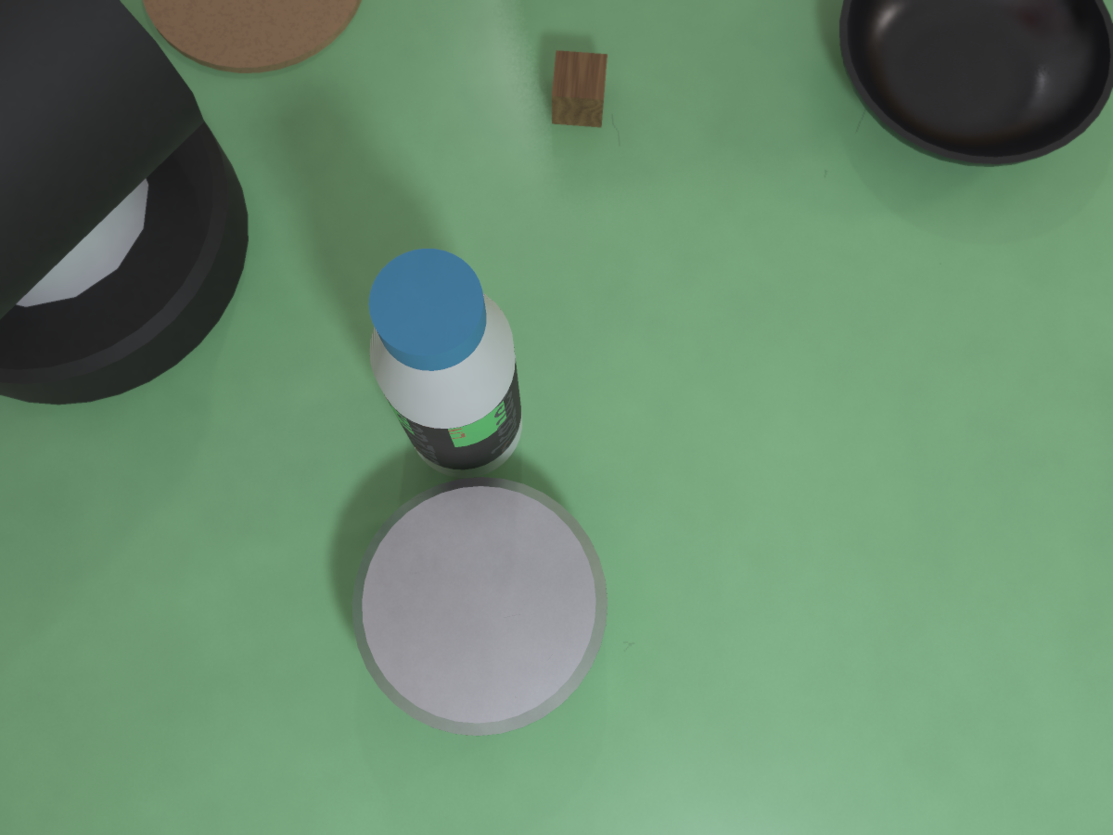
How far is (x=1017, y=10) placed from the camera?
1.403 ft

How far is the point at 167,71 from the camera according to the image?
309 millimetres

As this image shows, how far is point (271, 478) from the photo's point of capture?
384 mm

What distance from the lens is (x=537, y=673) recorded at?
332mm

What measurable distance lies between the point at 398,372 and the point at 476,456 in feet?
0.24

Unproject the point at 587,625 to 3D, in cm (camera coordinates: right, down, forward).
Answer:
(1.0, 6.8, 33.5)

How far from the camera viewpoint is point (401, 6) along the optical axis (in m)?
0.44

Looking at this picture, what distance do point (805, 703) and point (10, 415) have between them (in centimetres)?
31.4

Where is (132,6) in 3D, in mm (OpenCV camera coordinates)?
(-180, -175, 436)

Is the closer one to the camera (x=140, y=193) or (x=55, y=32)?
(x=55, y=32)

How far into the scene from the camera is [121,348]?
0.36 m

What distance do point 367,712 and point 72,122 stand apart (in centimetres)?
21.3

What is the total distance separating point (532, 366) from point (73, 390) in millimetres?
168

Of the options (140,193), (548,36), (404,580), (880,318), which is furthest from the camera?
(548,36)

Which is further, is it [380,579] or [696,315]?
[696,315]

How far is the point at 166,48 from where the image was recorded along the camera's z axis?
0.43 meters

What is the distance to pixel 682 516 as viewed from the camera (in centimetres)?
38.0
